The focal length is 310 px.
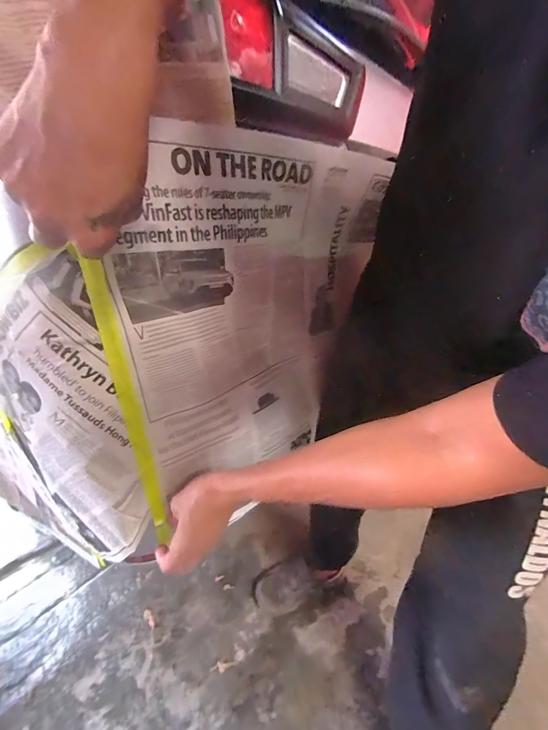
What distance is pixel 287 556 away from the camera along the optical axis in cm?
90.9

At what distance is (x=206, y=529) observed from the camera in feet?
1.239

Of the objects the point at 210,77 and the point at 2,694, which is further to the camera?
the point at 2,694

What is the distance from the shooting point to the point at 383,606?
828mm

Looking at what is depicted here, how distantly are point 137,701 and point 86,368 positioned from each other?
75.2cm

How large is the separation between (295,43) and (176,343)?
395mm

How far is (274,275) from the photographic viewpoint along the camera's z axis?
1.544 feet

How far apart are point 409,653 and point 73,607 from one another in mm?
794

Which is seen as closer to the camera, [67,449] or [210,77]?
[210,77]

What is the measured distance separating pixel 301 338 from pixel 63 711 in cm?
87.3

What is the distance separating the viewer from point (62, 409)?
0.346 metres

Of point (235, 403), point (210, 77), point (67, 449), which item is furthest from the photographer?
point (235, 403)

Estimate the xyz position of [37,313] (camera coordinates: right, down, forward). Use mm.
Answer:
(-239, -52, 312)

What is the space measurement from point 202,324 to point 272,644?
801 mm

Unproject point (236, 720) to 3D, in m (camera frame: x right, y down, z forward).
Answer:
(-0.076, 0.711, 0.622)

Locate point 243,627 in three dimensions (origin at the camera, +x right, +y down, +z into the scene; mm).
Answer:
(-76, 643, 762)

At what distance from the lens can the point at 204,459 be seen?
1.471ft

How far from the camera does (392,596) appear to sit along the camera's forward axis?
0.852 metres

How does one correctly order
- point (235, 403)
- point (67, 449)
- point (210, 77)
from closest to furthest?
point (210, 77) < point (67, 449) < point (235, 403)

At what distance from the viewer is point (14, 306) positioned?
31.6 centimetres

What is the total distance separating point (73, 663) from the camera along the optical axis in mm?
681

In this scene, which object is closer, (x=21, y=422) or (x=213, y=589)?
(x=21, y=422)

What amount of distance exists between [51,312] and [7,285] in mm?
50
